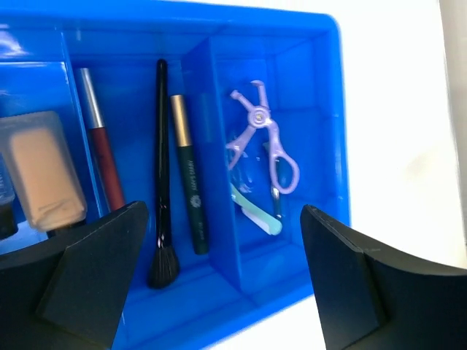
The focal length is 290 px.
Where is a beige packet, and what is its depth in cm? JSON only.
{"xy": [41, 171], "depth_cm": 16.5}
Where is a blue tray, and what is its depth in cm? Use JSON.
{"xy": [321, 109], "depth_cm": 21.9}
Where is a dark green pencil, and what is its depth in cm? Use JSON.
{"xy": [191, 197], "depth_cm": 23.4}
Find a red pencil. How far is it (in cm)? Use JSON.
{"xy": [102, 157], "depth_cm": 19.7}
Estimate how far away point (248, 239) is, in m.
0.28
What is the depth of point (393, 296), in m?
0.06
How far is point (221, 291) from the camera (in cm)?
21.5
